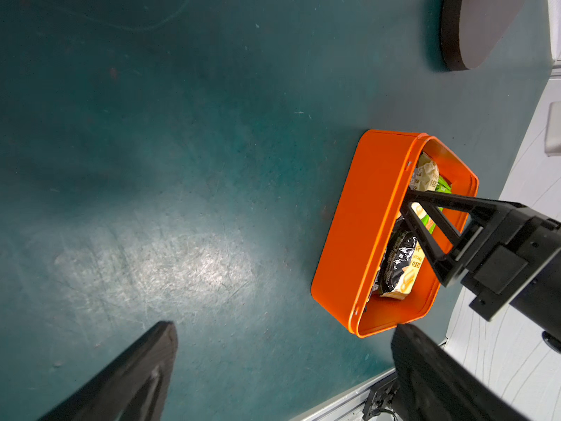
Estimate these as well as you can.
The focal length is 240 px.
Prompt: How far into the scene is the surface at 295,152, counting from the camera?
Response: Looks like 187 mm.

Prompt: Determine whether the surface at 497,14 or the surface at 137,62 is closer to the camera.
Response: Going with the surface at 137,62.

Prompt: Camera-to-surface at 503,180 range?
Response: Somewhere near 556 mm.

Prompt: Tell me if the surface at 320,207 is farther away than the surface at 77,119.
Response: Yes.

Prompt: In this picture, how far from the camera is the surface at 85,137?
Response: About 116 mm.

Prompt: Give me the direct distance from the surface at 137,62 to the surface at 295,152.
Response: Looks like 111 mm.

